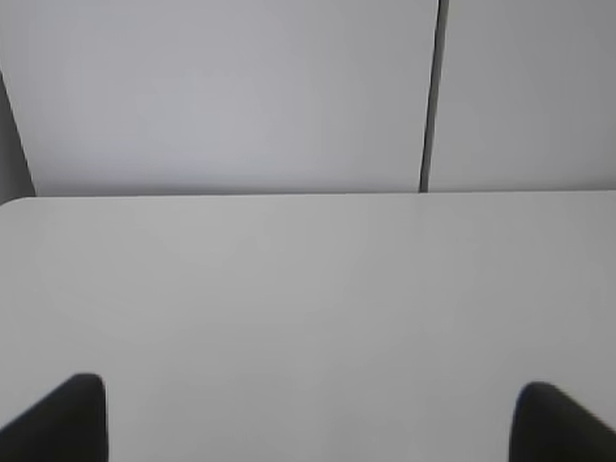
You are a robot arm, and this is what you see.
> Checking: how far is the spot at 166,268 from my camera right now, in inches? Answer in a sentence.
I'd estimate 22.0in.
> More than 30in between the camera and the spot at 492,444? True or false?
false
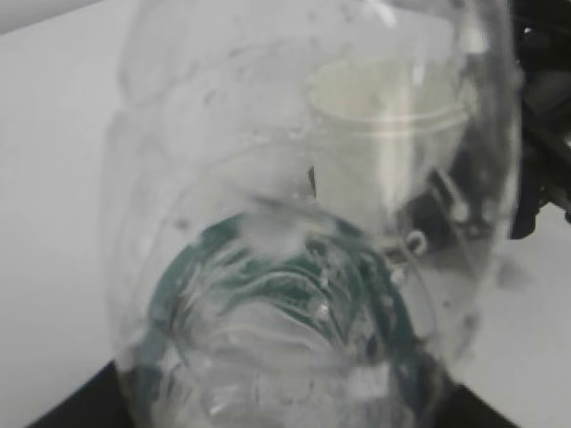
> Checking: how far is the spot at 4,113 from my camera right now, in inches? Answer in a sentence.
I'd estimate 11.5in.
> More than 5in between the camera and the spot at 540,327? True or false?
true
